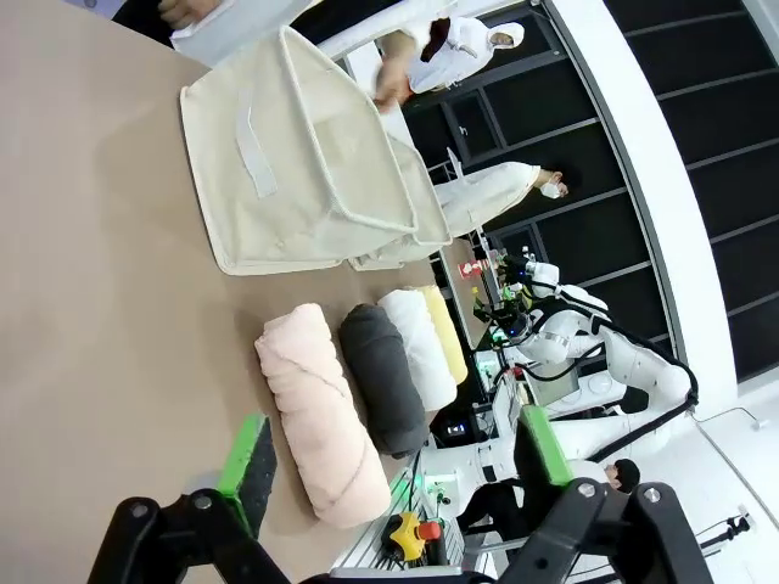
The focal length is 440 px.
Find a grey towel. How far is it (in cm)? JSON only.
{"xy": [371, 341], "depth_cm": 55.3}
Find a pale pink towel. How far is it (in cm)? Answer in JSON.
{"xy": [334, 450], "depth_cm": 38.0}
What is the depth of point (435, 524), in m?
0.795
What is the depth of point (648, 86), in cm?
360.8
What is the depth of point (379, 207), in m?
0.629
